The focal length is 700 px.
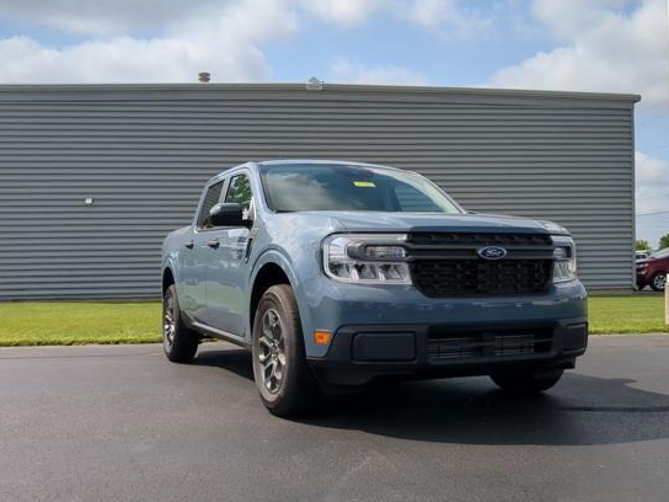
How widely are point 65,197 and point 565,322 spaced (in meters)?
15.4

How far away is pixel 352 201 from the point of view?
17.9 feet

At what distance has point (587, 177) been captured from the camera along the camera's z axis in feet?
61.6

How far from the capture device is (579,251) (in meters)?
18.7

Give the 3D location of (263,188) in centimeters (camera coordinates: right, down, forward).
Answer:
(-56, -49, 555)

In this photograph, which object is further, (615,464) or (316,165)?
(316,165)

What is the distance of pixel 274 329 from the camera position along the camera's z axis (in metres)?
4.79

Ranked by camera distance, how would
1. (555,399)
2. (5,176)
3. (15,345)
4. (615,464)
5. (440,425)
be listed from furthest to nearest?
(5,176) > (15,345) > (555,399) > (440,425) > (615,464)

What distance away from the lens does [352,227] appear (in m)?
4.30

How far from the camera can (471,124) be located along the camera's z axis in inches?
726

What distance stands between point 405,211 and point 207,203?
238 cm

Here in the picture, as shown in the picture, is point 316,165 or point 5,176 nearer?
point 316,165

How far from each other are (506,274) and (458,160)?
14316mm

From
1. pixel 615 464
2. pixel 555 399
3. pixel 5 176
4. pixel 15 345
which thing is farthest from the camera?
pixel 5 176

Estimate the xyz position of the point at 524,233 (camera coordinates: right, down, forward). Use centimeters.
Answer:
(125, -12, 460)

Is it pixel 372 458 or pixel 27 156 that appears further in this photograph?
pixel 27 156

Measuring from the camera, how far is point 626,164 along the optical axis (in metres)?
19.0

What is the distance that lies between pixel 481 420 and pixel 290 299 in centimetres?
150

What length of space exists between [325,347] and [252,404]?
1.30 metres

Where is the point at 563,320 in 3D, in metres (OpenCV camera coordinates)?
(1.51, 0.46, 4.57)

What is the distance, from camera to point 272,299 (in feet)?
15.7

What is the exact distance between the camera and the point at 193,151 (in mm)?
17751

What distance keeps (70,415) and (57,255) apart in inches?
535
